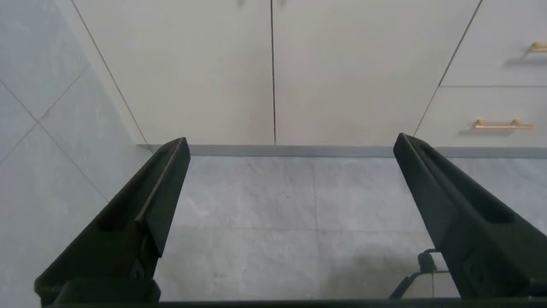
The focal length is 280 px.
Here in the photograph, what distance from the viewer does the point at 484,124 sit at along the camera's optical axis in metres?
0.80

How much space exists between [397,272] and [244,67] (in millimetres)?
671

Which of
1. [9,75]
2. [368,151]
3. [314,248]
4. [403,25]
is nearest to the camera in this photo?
[9,75]

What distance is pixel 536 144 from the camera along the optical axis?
34.21 inches

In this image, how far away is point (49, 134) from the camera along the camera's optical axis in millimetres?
554

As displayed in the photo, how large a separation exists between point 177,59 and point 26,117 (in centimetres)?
32.1

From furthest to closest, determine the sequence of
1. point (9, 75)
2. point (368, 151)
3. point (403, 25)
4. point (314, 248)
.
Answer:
point (368, 151)
point (314, 248)
point (403, 25)
point (9, 75)

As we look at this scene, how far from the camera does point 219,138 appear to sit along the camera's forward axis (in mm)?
865

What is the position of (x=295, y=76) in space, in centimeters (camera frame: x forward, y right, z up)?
(68.6, 5.3, 20.2)

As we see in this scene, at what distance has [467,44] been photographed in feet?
2.00

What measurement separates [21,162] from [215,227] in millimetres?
484

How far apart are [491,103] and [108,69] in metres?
1.02

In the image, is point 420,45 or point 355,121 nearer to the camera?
point 420,45

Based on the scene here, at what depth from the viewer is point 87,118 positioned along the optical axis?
0.66 m

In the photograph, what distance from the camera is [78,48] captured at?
0.63 meters

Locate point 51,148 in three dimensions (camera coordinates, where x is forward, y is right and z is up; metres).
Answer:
(0.562, -0.462, 0.019)

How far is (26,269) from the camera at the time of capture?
19.98 inches

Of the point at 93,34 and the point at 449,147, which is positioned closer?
the point at 93,34

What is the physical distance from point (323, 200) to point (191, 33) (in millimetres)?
601

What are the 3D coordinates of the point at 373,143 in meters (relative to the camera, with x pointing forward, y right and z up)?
(0.861, 0.310, 0.045)

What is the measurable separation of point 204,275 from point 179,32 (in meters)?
0.61

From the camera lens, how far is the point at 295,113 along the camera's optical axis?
2.555 ft

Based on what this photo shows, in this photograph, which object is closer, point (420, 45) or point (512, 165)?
point (420, 45)
